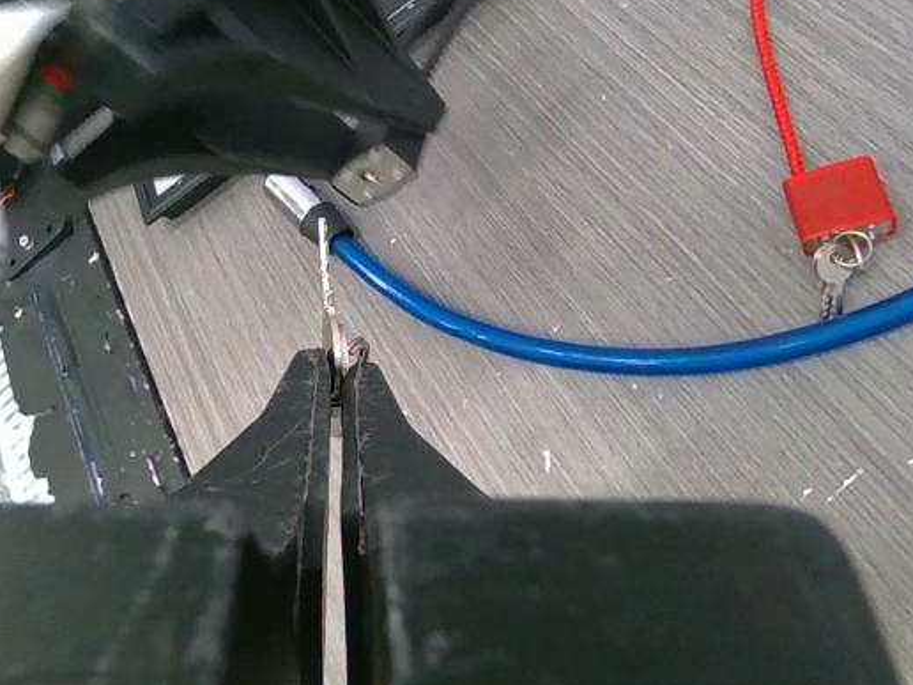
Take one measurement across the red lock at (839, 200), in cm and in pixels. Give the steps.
Actual size ≈ 2.9 cm
Opposite edges: (829, 164), (848, 231)
Size in pixels = √((848 - 829)² + (231 - 164)²) = 70 px
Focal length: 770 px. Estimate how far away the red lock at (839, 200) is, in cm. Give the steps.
Depth = focal length × actual size / size in pixels = 770 × 2.9 / 70 = 31.9 cm
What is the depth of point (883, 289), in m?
0.304
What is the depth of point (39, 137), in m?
0.208
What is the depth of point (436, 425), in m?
0.377
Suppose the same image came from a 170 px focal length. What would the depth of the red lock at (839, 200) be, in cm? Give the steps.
Depth = focal length × actual size / size in pixels = 170 × 2.9 / 70 = 7.0 cm
